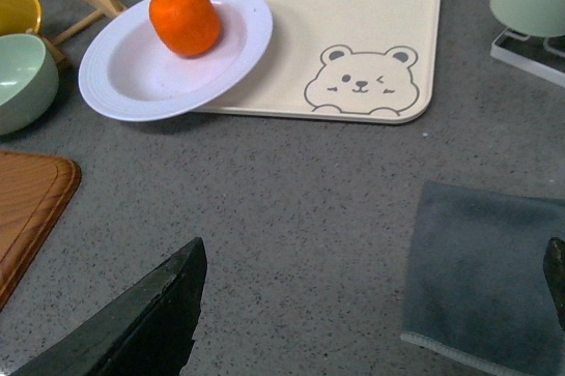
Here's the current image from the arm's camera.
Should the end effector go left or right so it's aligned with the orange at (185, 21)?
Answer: left
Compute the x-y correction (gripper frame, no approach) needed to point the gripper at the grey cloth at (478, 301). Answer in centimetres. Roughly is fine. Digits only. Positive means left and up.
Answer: (-9, -16)
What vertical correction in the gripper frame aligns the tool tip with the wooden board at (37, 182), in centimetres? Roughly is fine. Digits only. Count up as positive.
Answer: -16
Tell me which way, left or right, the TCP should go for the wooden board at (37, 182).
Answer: left
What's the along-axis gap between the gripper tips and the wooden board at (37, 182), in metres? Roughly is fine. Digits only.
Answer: 0.26
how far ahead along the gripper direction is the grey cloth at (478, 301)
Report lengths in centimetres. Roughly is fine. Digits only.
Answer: 12
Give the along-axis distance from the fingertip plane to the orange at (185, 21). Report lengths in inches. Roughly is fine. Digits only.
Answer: 15
